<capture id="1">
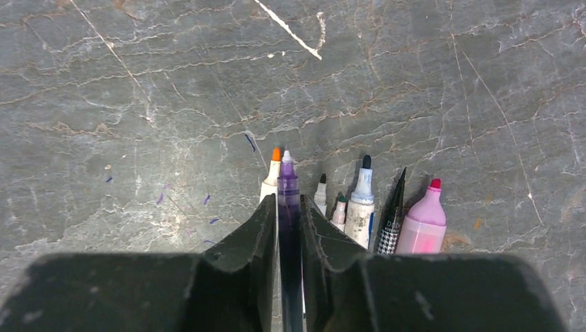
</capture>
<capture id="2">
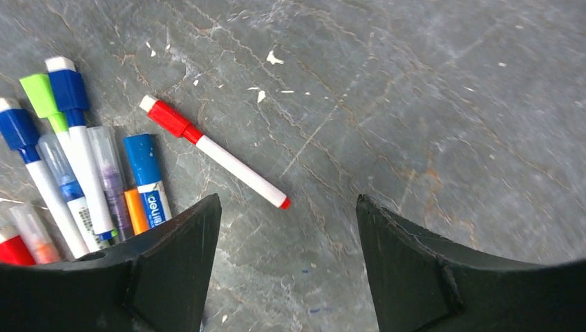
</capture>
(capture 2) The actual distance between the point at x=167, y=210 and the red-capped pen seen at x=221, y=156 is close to 4.9 cm.
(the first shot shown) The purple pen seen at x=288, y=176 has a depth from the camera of 14.3 cm.
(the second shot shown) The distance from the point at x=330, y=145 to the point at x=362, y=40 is 7.1 cm.
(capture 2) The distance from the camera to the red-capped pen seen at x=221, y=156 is 19.0 cm.
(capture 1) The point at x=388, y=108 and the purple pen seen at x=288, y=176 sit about 7.3 cm from each other.
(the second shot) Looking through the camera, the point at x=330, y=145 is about 20.1 cm away.
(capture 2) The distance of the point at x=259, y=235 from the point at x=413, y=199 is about 11.1 cm.
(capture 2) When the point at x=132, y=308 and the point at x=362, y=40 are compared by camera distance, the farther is the point at x=362, y=40.
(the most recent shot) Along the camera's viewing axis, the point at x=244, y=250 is 20.7 cm out.
